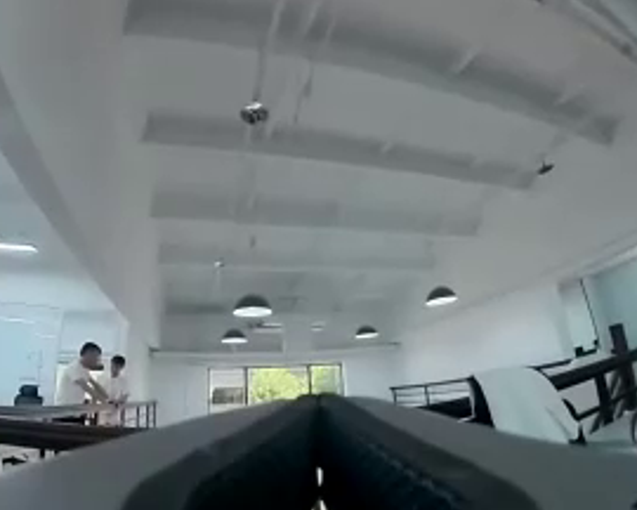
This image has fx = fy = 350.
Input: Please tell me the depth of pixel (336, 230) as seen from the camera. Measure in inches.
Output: about 217.4 inches
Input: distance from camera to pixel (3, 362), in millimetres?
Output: about 4030 millimetres
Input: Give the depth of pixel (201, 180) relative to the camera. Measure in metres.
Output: about 4.507 metres
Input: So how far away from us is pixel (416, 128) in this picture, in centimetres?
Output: about 391.2 centimetres
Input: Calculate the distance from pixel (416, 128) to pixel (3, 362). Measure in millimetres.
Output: about 6435 millimetres
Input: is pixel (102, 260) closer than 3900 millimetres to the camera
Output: yes
